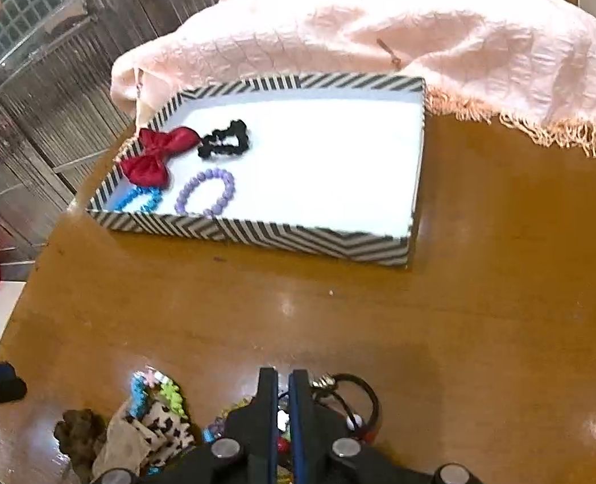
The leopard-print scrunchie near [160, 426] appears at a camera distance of 19 cm.
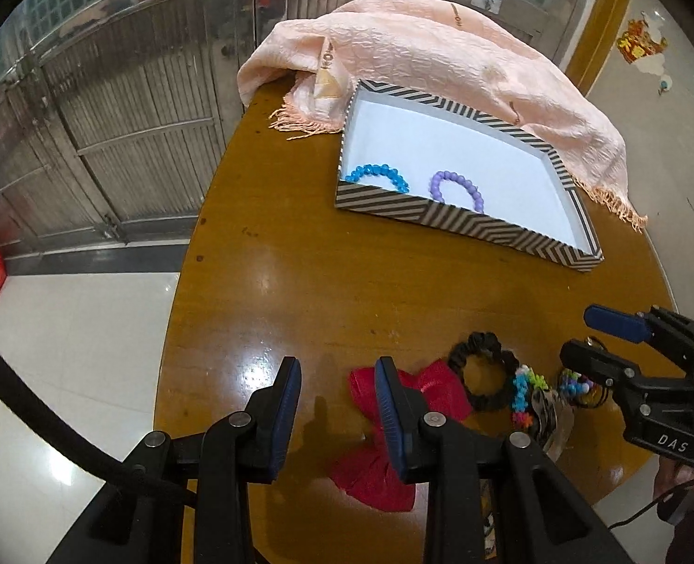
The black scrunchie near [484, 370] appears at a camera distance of 21 cm.
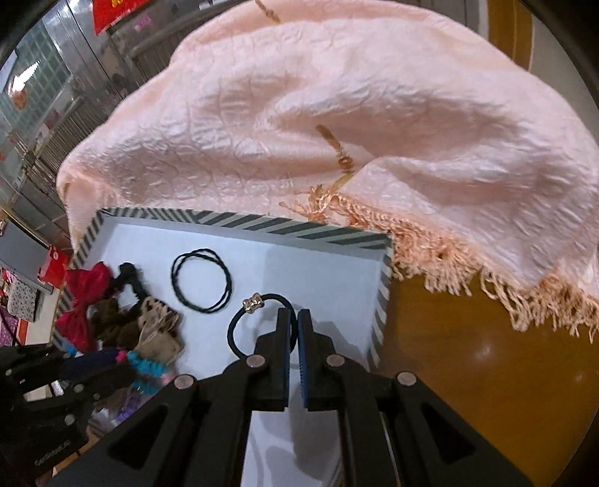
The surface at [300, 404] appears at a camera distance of 13 cm.
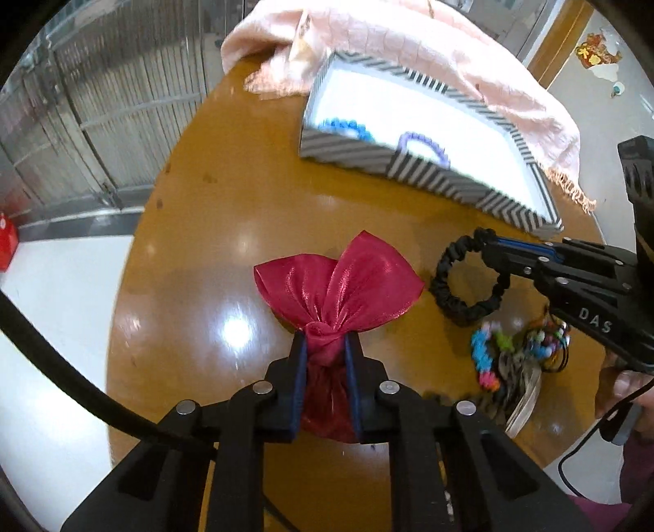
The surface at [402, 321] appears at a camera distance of 17 cm.
